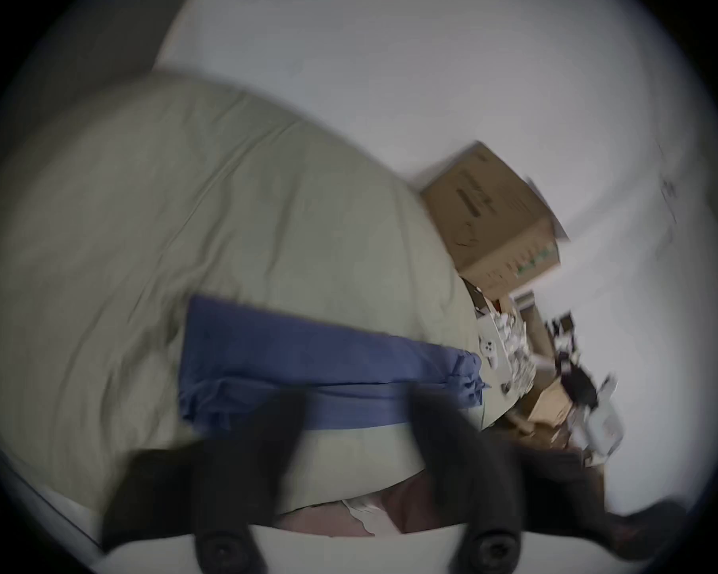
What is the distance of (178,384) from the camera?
0.147m

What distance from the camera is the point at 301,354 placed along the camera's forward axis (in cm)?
24.8

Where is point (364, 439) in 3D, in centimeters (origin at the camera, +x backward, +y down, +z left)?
(-25.4, 20.2, -0.7)

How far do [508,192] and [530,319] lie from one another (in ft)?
4.001

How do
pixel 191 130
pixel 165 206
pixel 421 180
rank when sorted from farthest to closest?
pixel 421 180
pixel 191 130
pixel 165 206

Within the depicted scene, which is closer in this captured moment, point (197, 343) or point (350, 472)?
point (197, 343)

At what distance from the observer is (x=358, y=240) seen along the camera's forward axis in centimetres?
46.2

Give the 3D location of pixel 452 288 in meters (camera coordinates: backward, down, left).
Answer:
(-0.770, 0.005, -0.337)

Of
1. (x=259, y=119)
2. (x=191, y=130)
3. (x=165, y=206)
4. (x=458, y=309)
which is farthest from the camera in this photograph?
(x=458, y=309)

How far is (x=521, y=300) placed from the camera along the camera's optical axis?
2.354 meters

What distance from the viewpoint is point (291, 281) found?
0.297 m

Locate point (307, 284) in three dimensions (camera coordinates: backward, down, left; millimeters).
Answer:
(-314, -3, 72)

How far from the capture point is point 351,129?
0.869 metres

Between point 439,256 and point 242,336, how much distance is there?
2.538ft

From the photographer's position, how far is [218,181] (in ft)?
0.910

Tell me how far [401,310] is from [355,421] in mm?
252

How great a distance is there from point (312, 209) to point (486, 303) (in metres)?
1.020

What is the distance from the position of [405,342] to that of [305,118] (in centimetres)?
77.8

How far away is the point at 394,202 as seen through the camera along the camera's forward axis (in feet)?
2.462

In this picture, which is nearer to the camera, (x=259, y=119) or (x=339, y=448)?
(x=339, y=448)

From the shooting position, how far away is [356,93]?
0.720 m

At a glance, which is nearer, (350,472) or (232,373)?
(232,373)

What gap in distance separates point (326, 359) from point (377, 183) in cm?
66.0
